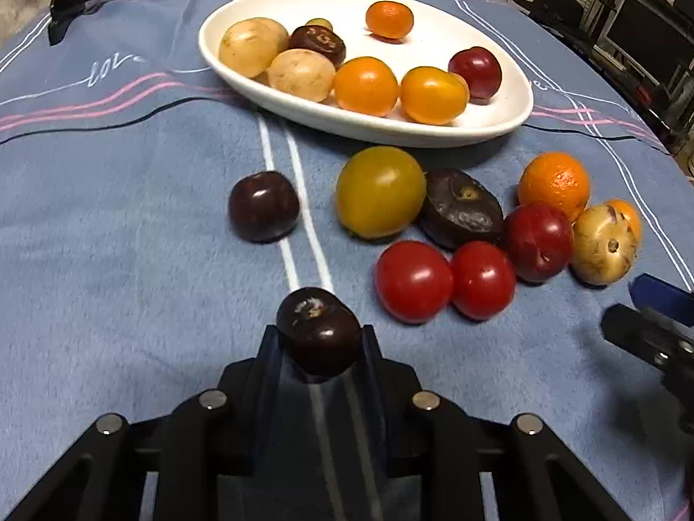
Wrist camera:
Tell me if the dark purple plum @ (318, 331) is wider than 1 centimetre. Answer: yes
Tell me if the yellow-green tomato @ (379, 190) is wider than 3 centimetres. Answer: yes
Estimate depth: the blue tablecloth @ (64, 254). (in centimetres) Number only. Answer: 13.5
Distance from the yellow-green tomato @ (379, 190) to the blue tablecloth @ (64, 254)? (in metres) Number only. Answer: 0.150
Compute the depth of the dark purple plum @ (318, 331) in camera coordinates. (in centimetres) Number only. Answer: 10.7
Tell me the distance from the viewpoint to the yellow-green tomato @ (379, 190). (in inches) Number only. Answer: 5.5
